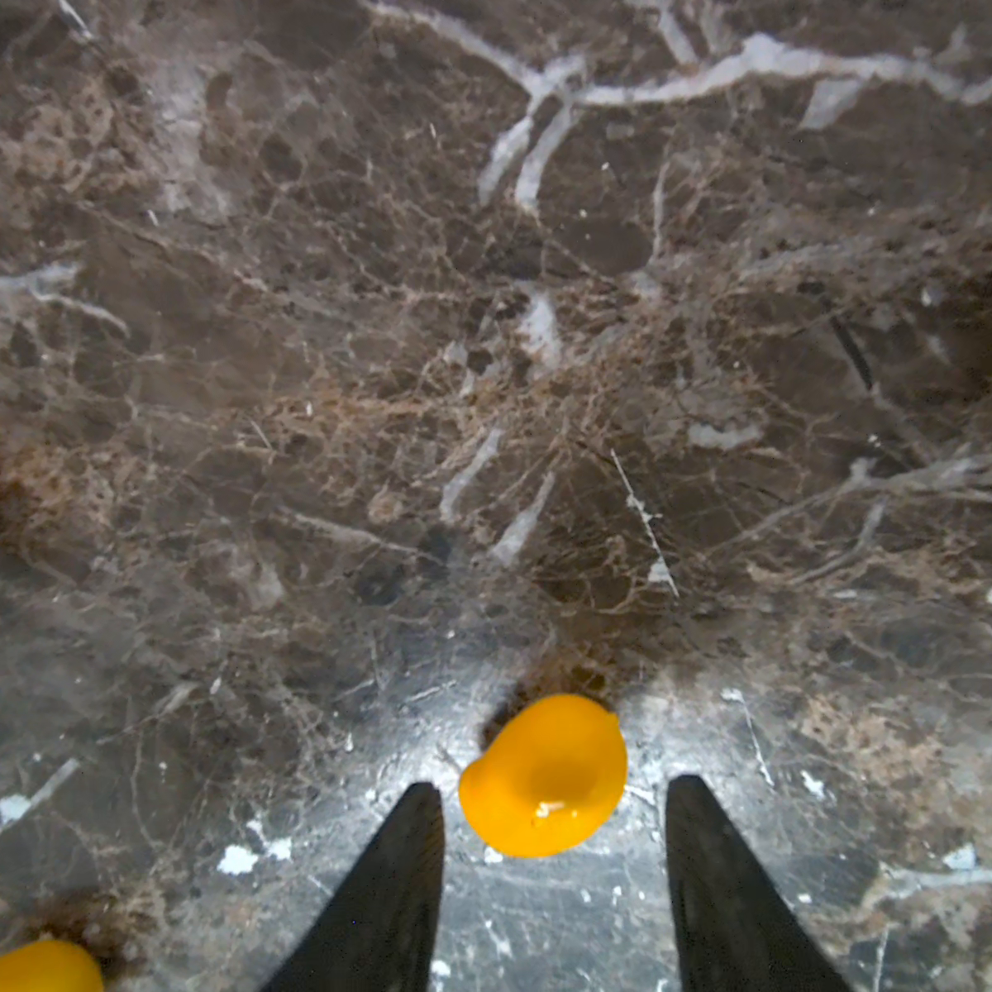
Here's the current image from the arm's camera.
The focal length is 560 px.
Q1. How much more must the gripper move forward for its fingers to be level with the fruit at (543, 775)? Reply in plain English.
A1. The forward distance from the fingertips along the gripper's axis to the fruit at (543, 775) is 1.6 cm.

